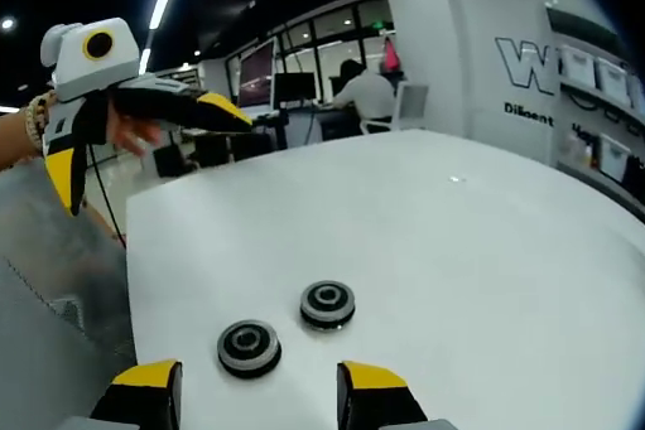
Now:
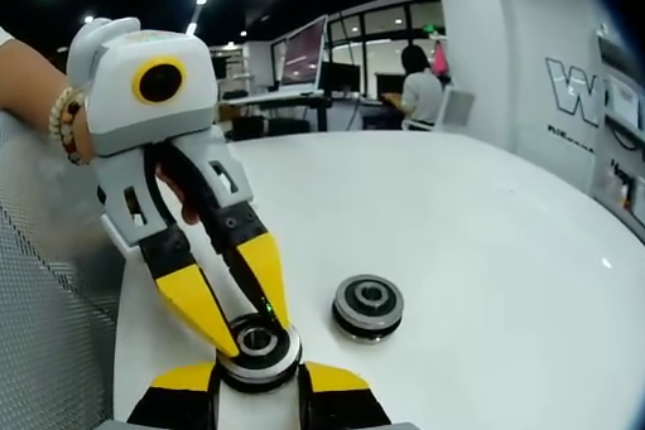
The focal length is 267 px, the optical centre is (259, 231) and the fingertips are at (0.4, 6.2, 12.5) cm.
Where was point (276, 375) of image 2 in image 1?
[264, 363]
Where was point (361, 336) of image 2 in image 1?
[325, 327]
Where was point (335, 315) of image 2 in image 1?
[302, 314]
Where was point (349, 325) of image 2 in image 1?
[313, 320]
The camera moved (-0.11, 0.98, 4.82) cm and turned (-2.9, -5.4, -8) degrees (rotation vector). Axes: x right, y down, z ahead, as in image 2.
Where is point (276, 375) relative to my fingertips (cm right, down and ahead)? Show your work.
Match in image 1: (264, 363)
Lens distortion: large, but it mostly cancels out here
With the camera's turn undone = (264, 363) rotated by (2.9, 5.4, 8) degrees = (272, 348)
Parallax in y = 348 - 375 = -27 px
Pixels from centre = 348 - 231 = 117 px
Depth = (focal length * move down - pixels from centre * move ahead) / parallax = (267 * 0.98 - 117 * 4.82) / (-27) = (261.66 - 563.94) / (-27) = -302.28 / (-27) = 11.2 cm
Right of the camera ~ 0.8 cm
Down from the camera ~ 6.8 cm
Offset = (right, down, depth) - fingertips = (0.8, 6.8, 11.2) - (0.4, 6.2, 12.5) = (0.4, 0.6, -1.3) cm
Between the fingers? yes
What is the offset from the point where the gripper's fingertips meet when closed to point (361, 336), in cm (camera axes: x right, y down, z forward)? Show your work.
Match in image 1: (325, 327)
Lens distortion: too large to triangulate
Depth by eye ~ 13.1 cm
Right of the camera ~ 5.6 cm
Down from the camera ~ 5.8 cm
Offset = (right, down, depth) - fingertips = (5.6, 5.8, 13.1) - (0.4, 6.2, 12.5) = (5.2, -0.4, 0.6) cm
Between the fingers? no
